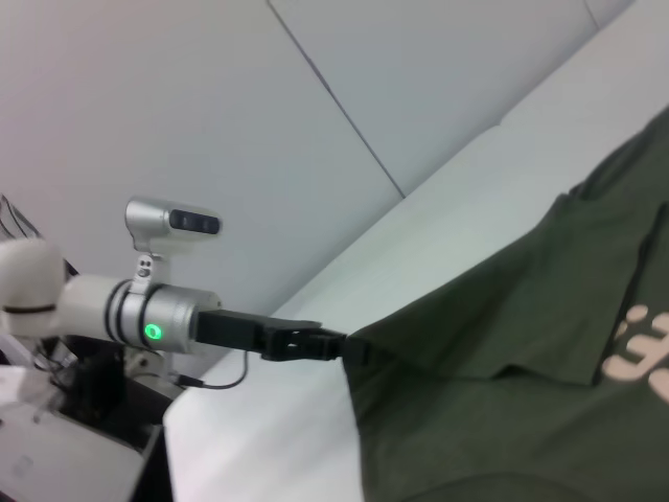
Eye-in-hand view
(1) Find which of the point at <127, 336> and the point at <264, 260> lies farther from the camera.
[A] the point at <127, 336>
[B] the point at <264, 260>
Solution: B
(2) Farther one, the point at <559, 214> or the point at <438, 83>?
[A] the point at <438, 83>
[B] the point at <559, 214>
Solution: A
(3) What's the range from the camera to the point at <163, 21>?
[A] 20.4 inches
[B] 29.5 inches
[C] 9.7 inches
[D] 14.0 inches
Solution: B
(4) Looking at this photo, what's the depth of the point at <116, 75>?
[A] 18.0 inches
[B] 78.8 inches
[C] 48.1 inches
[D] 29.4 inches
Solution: D
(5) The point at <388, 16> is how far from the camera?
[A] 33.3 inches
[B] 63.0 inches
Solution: A
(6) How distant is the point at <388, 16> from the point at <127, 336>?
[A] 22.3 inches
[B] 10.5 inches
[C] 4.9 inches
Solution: A
